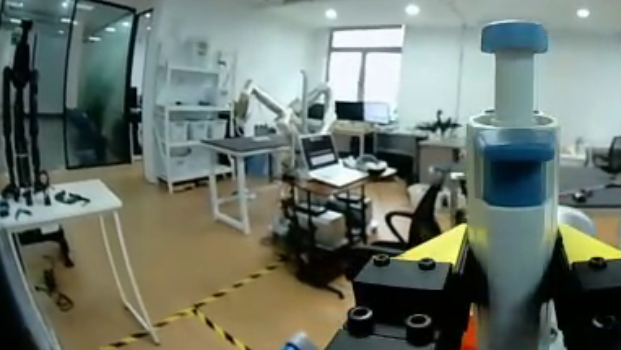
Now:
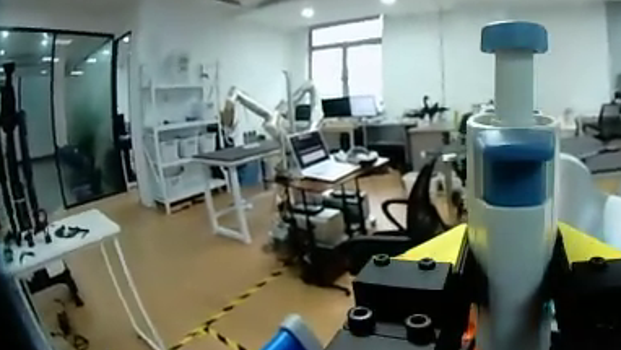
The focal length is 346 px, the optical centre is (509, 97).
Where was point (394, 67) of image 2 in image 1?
[411, 78]
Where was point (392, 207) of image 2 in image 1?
[395, 219]
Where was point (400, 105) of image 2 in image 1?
[413, 116]
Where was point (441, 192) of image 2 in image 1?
[445, 209]
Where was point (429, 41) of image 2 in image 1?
[449, 55]
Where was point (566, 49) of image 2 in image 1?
[583, 78]
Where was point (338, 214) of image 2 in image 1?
[341, 217]
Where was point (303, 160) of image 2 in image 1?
[312, 161]
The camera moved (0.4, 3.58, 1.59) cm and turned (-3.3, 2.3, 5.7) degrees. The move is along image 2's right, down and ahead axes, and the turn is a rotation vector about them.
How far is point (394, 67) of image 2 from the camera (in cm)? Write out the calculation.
In image 1: (411, 78)
Lens distortion: small
Corrected for the turn = (411, 78) rotated by (3.3, -2.3, -5.7) degrees = (393, 68)
Disparity in x = 393 - 394 = -1 px, too small to triangulate
Depth by eye ≈ 540.6 cm
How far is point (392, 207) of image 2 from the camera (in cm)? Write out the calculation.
In image 1: (395, 219)
Lens distortion: too large to triangulate
Depth by eye ≈ 336.7 cm
